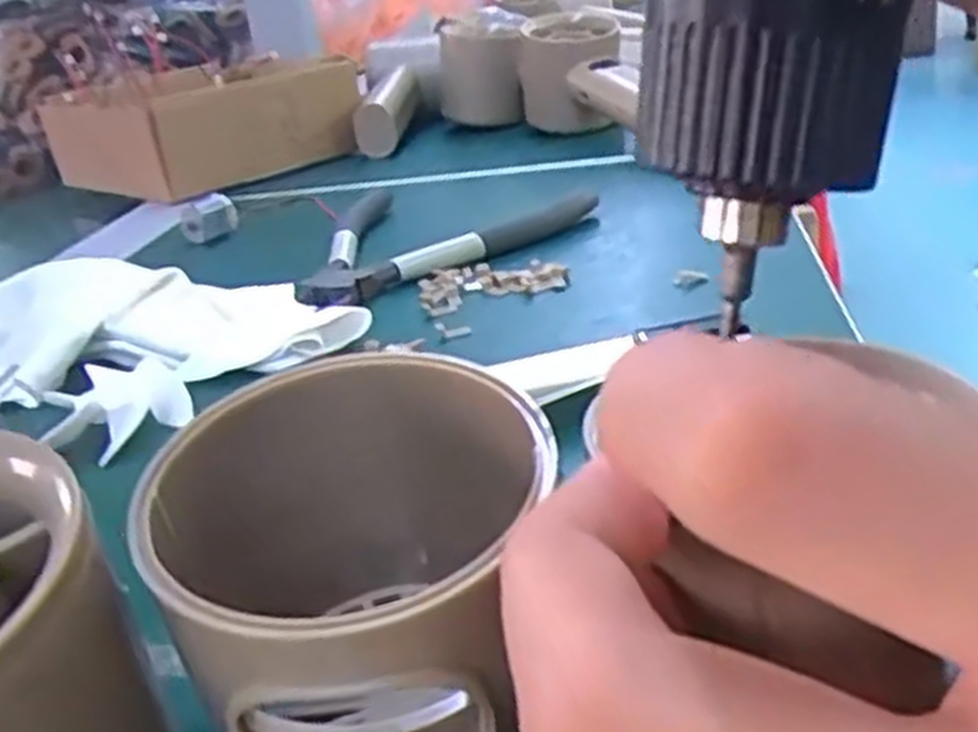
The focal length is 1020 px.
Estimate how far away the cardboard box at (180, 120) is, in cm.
64.7
